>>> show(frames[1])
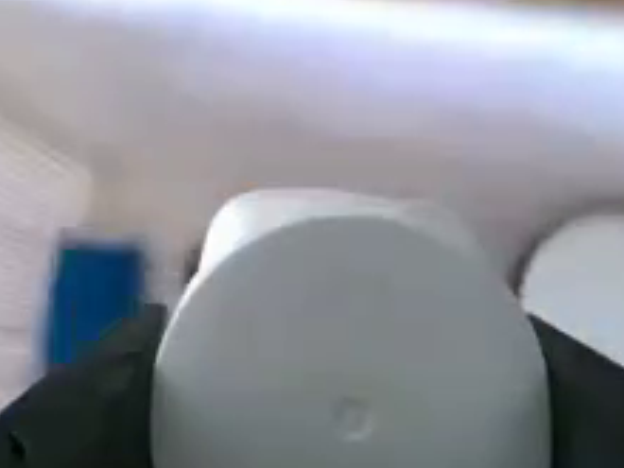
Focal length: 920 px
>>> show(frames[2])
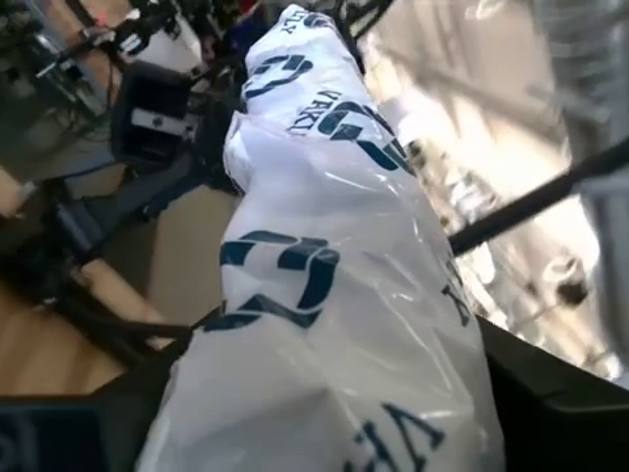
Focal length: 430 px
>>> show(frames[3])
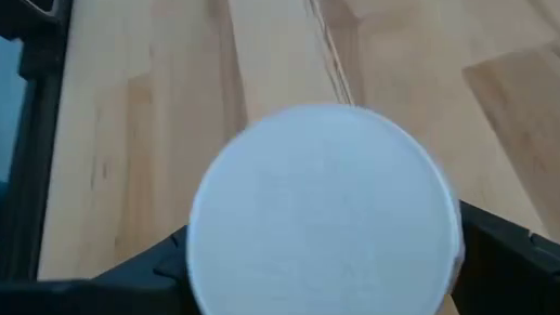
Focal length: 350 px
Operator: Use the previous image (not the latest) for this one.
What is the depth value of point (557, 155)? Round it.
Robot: approximately 2.70 m
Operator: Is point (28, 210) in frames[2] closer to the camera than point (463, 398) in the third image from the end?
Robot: no
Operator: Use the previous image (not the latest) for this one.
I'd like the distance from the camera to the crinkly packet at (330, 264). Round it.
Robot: approximately 0.07 m
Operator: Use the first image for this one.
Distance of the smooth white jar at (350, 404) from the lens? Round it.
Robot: approximately 0.09 m
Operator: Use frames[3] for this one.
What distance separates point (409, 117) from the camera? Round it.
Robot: approximately 0.13 m
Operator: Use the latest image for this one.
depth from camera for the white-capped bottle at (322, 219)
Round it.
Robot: approximately 0.06 m
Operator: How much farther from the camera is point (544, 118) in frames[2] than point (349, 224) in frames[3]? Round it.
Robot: 2.64 m
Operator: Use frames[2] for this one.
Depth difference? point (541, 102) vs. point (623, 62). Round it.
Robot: approximately 1.06 m
